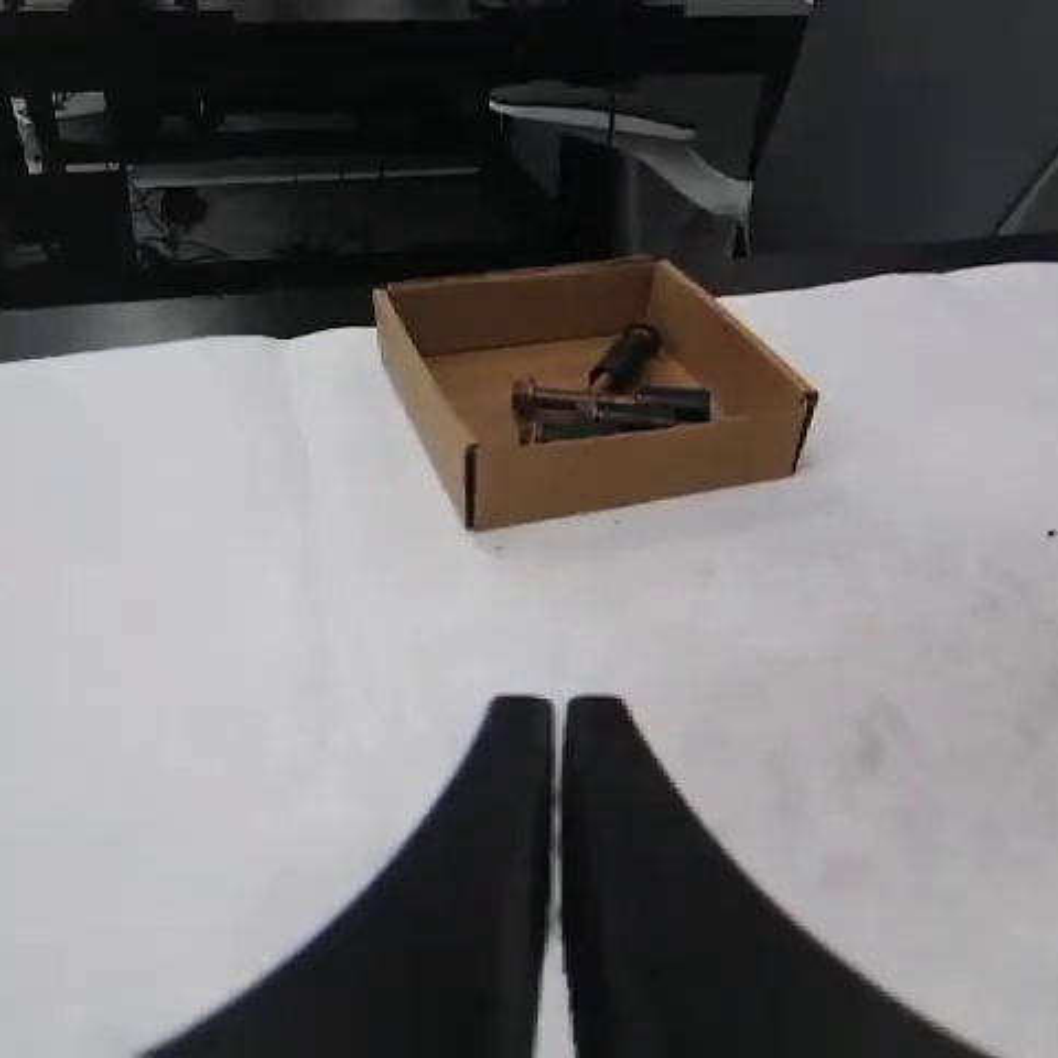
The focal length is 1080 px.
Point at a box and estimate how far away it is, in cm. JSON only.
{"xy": [468, 336], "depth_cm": 54.4}
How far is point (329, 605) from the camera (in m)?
0.382
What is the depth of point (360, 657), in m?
0.360
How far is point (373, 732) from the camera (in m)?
0.333
